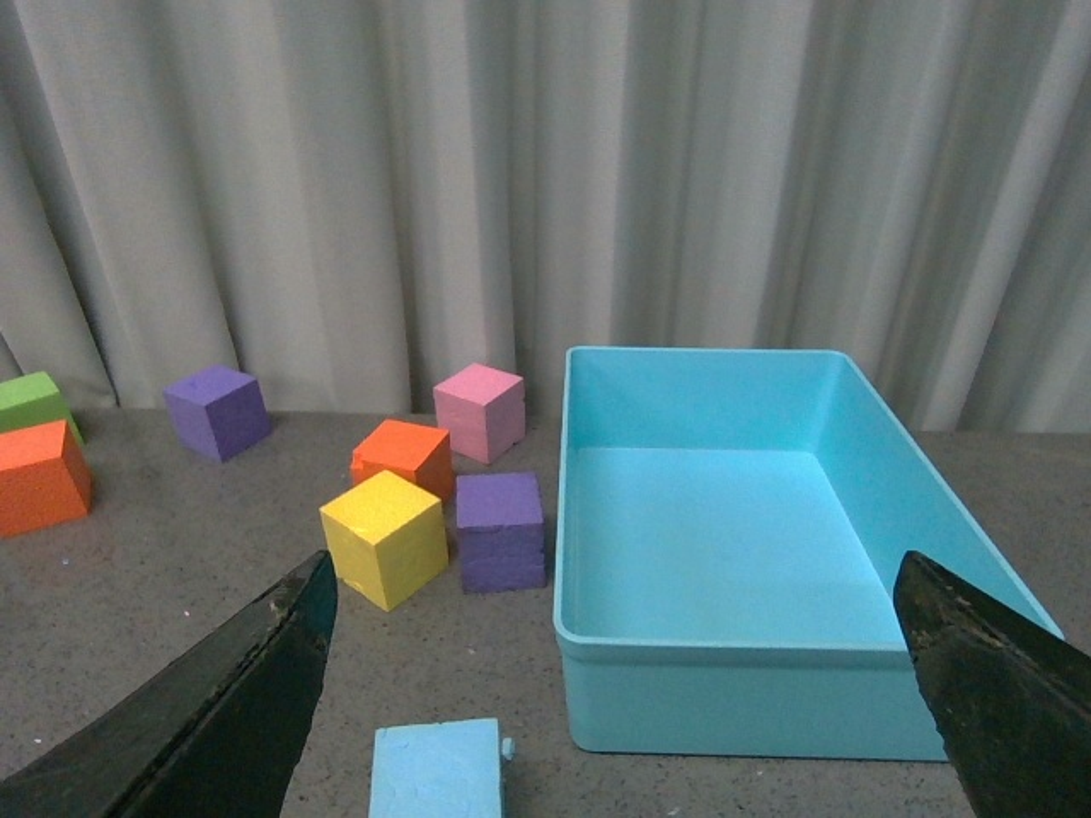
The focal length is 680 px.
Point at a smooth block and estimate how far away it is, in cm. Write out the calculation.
Position in the image: (479, 401)
Endpoints: (479, 363), (479, 459)
Apparent span = 459 − 363 = 96 px
Real span ≈ 9.1 cm
Distance from the camera = focal length × real span / apparent span = 680 × 9.1 / 96 = 64.5 cm
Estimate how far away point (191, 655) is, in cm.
7.5
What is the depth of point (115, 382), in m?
0.70
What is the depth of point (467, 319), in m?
0.65
